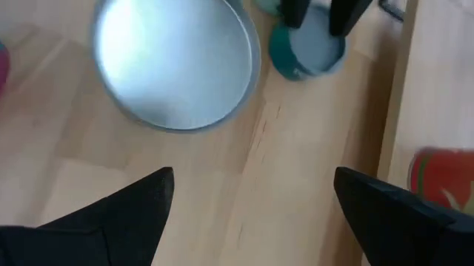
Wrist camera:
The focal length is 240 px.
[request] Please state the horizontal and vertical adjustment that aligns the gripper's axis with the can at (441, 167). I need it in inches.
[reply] To line the gripper up with the can at (441, 167) in its own frame, it should move 6.8 in right and 1.8 in down.
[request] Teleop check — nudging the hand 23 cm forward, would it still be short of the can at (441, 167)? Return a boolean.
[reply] false
